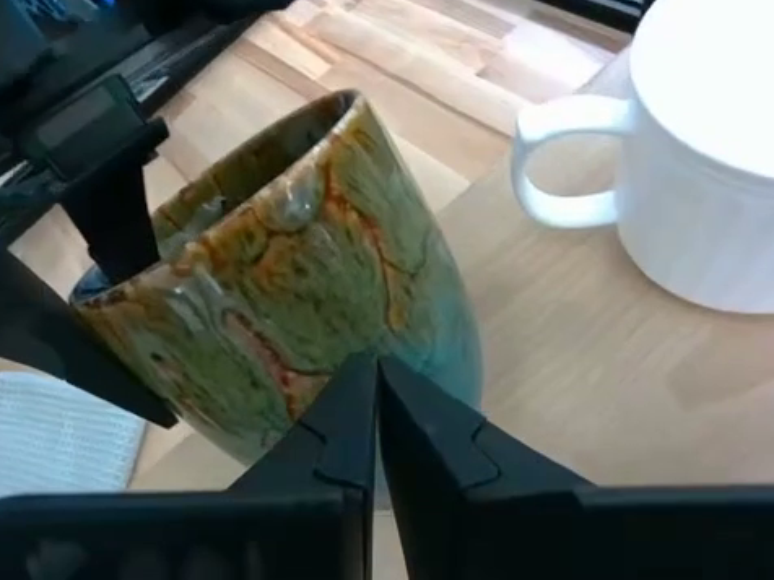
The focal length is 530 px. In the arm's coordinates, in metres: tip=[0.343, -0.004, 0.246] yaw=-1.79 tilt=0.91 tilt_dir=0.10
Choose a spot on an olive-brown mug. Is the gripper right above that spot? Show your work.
Olive-brown mug: at (288, 270)
Going straight down, the gripper lands at: (475, 466)
Gap right in the picture ~ -0.010 m
Gap up in the picture ~ 0.014 m
Picture right, in the arm's axes = (cos(yaw), sin(yaw)) = (cos(-1.79), sin(-1.79)) = (-0.217, -0.976)
Picture up, in the arm's axes = (-sin(yaw), cos(yaw)) = (0.976, -0.217)
Move = gap right * picture right + gap up * picture up = -0.010 * (-0.217, -0.976) + 0.014 * (0.976, -0.217) = (0.016, 0.007) m
Target = tip + move = (0.343, -0.004) + (0.016, 0.007) = (0.359, 0.003) m
Distance to move = sqrt(0.016**2 + 0.007**2) = 0.017 m
Lined up (within 0.02 m)? 0.017 < 0.02, so yes
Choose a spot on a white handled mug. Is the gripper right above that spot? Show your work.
White handled mug: at (745, 158)
Going straight down, the gripper lands at: (475, 466)
Gap right in the picture ~ 0.085 m
Gap up in the picture ~ 0.052 m
Picture right, in the arm's axes = (cos(yaw), sin(yaw)) = (cos(-1.79), sin(-1.79)) = (-0.217, -0.976)
Picture up, in the arm's axes = (-sin(yaw), cos(yaw)) = (0.976, -0.217)
Move = gap right * picture right + gap up * picture up = 0.085 * (-0.217, -0.976) + 0.052 * (0.976, -0.217) = (0.032, -0.094) m
Target = tip + move = (0.343, -0.004) + (0.032, -0.094) = (0.375, -0.098) m
Distance to move = sqrt(0.032**2 + (-0.094)**2) = 0.099 m
Lined up (within 0.02 m)? 0.099 >= 0.02, so no
